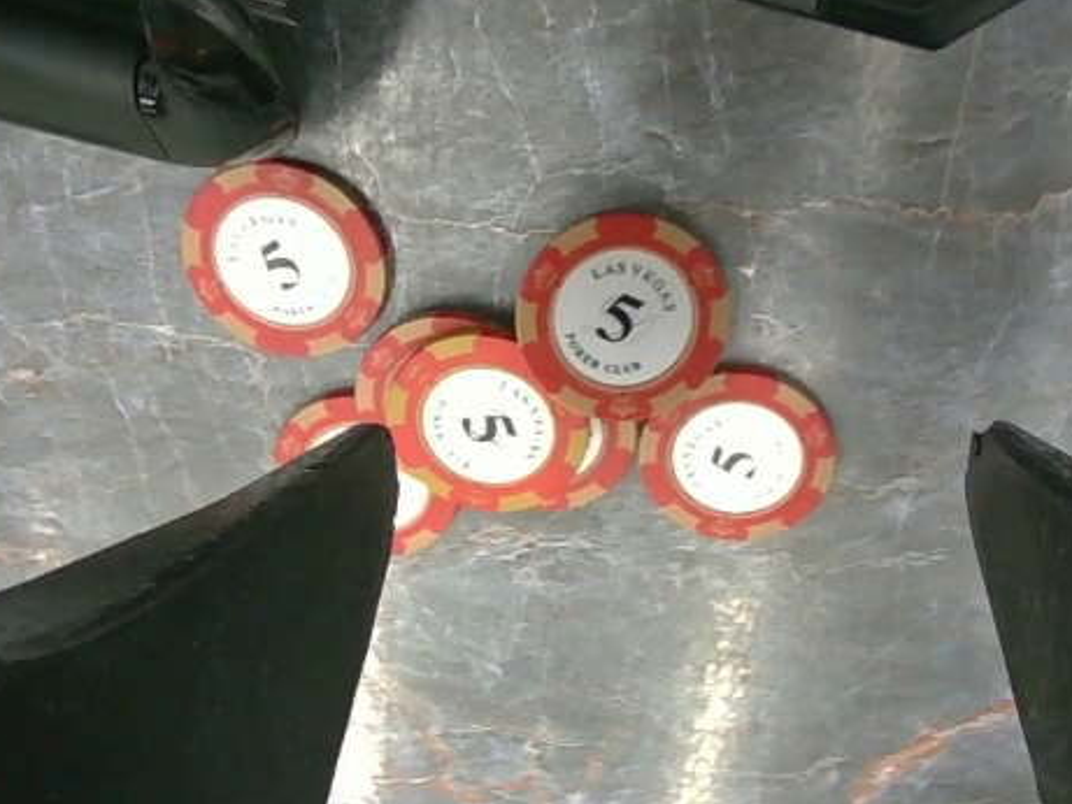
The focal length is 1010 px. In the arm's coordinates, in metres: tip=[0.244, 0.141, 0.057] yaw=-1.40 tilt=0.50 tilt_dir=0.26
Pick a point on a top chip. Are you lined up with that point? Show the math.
Top chip: at (624, 300)
Spot straight below the gripper: (694, 329)
Gap right in the image ≈ -0.012 m
Gap up in the image ≈ 0.006 m
Image right, in the arm's axes = (cos(yaw), sin(yaw)) = (cos(-1.40), sin(-1.40)) = (0.170, -0.985)
Image up, in the arm's axes = (-sin(yaw), cos(yaw)) = (0.985, 0.170)
Move = gap right * image right + gap up * image up = -0.012 * (0.170, -0.985) + 0.006 * (0.985, 0.170) = (0.004, 0.013) m
Target = tip + move = (0.244, 0.141) + (0.004, 0.013) = (0.248, 0.154) m
Length of the move = sqrt(0.004^2 + 0.013^2) = 0.014 m
Lined up (within 0.02 m)? 0.014 < 0.02, so yes
